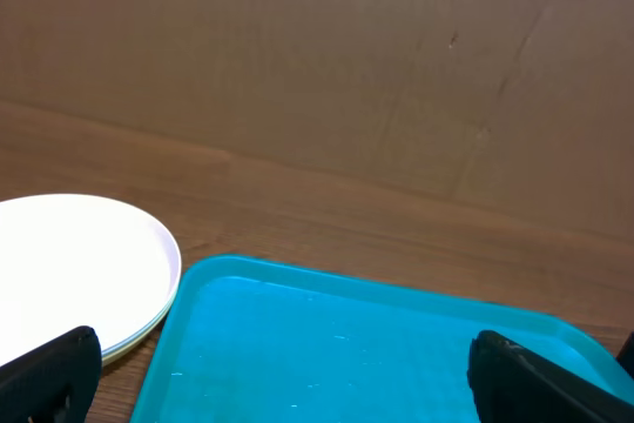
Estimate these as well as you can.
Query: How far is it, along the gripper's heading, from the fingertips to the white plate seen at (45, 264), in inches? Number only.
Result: 7.4
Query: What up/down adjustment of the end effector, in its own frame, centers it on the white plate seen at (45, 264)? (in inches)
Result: 4.0 down
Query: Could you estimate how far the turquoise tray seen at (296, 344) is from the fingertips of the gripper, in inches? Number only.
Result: 8.7
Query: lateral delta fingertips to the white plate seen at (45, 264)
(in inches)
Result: 7.8 left
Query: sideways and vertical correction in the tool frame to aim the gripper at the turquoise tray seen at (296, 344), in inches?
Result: 0.3 right, 6.2 down
